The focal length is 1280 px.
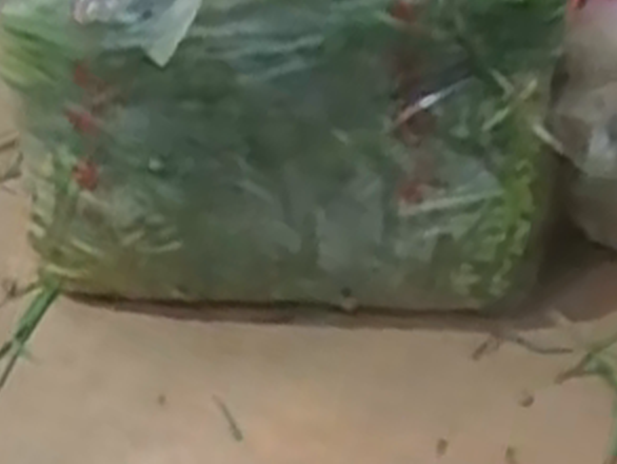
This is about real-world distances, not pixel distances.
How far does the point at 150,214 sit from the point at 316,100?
0.732ft

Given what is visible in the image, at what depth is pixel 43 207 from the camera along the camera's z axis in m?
1.23

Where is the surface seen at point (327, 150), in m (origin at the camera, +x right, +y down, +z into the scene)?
(0.015, -0.067, 1.059)

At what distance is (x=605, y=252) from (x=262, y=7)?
0.35 m

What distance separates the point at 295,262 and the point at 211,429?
167mm

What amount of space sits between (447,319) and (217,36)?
32.0 cm

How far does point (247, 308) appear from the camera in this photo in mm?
1215

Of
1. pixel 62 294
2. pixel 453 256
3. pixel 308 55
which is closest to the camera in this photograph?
pixel 308 55

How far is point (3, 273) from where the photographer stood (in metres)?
1.39

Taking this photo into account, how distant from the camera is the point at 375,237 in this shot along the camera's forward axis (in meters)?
1.11

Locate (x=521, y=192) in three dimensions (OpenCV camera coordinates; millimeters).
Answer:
(172, -31, 1046)

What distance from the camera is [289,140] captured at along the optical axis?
1063 millimetres

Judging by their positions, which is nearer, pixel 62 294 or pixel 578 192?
pixel 578 192

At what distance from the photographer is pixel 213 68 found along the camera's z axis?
3.505 ft

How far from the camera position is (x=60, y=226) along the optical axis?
1.23m

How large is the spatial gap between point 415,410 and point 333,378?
0.08 metres

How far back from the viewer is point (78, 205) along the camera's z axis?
3.941ft

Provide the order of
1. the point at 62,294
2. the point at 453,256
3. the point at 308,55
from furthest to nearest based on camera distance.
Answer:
the point at 62,294 → the point at 453,256 → the point at 308,55

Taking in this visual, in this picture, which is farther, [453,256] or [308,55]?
[453,256]

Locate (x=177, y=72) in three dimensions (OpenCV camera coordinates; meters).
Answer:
(-0.111, -0.135, 1.088)

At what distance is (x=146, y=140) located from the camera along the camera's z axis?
113.3 cm

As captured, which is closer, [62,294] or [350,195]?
[350,195]

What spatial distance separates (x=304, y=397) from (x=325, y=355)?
0.05 m
